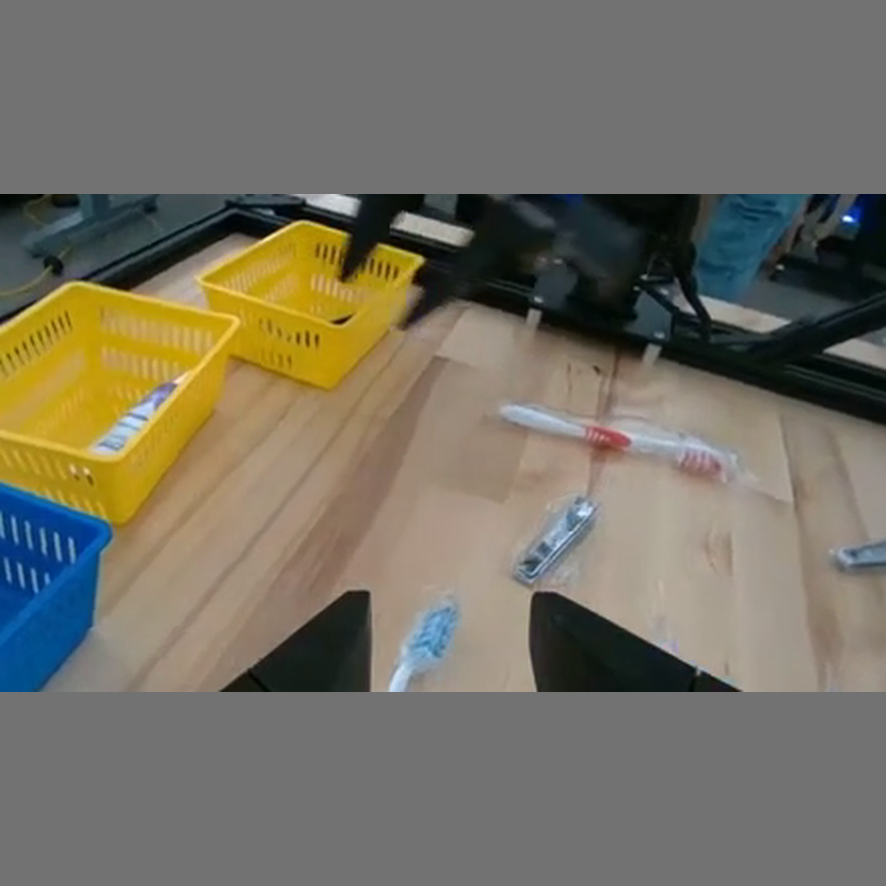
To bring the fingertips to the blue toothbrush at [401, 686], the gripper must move 0.01 m left, 0.11 m down and 0.15 m forward.
